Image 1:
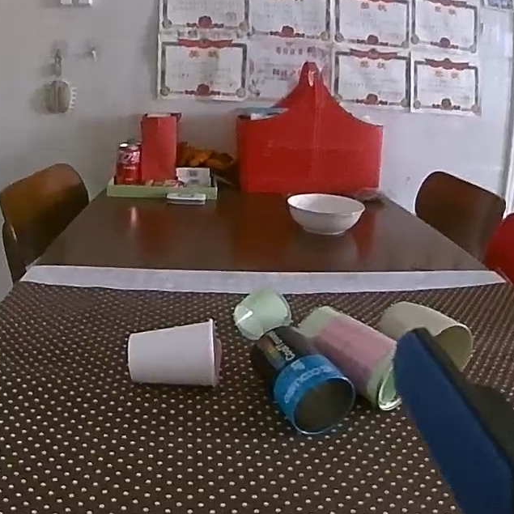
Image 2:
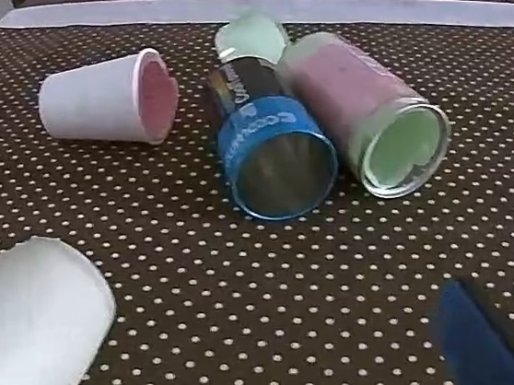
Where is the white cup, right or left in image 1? left
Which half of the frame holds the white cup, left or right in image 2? left
